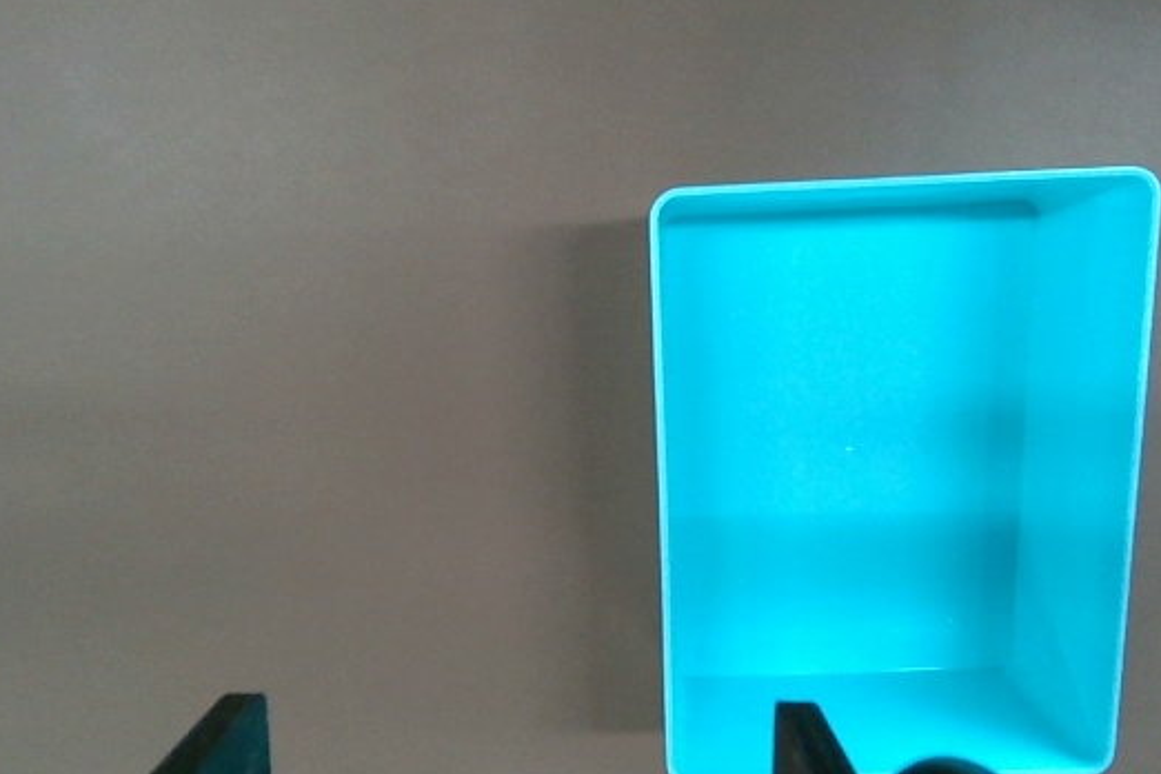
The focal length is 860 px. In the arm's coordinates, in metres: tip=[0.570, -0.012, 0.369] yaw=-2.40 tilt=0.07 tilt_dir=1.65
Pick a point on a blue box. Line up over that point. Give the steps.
Blue box: pixel (902, 362)
Spot straight below the gripper: (588, 398)
Error right in the image ≈ 0.189 m
Error up in the image ≈ 0.022 m
Image right, in the arm's axes = (cos(yaw), sin(yaw)) = (cos(-2.40), sin(-2.40)) = (-0.737, -0.675)
Image up, in the arm's axes = (-sin(yaw), cos(yaw)) = (0.675, -0.737)
Move = error right × image right + error up × image up = 0.189 × (-0.737, -0.675) + 0.022 × (0.675, -0.737) = (-0.124, -0.144) m
Goal = tip + move = (0.570, -0.012) + (-0.124, -0.144) = (0.446, -0.156) m
Length of the move = √((-0.124)² + (-0.144)²) = 0.190 m
Lined up before moving (within 0.02 m)? 0.190 ≥ 0.02, so no
